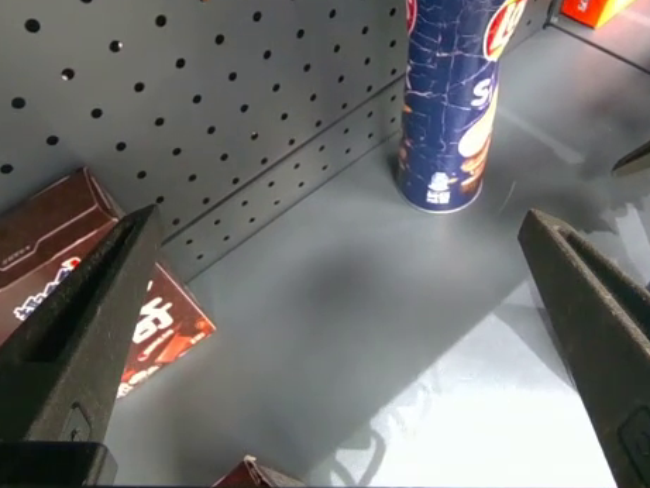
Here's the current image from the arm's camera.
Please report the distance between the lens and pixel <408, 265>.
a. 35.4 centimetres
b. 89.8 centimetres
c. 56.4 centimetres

a. 35.4 centimetres

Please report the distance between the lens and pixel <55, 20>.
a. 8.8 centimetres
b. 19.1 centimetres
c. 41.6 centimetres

b. 19.1 centimetres

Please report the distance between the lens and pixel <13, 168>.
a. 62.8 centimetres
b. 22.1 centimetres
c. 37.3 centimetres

b. 22.1 centimetres

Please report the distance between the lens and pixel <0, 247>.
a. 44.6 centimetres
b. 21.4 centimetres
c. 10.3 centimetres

b. 21.4 centimetres

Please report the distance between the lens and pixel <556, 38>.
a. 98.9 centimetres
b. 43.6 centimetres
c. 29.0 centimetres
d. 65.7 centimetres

b. 43.6 centimetres

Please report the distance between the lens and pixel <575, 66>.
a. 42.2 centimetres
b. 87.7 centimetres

a. 42.2 centimetres

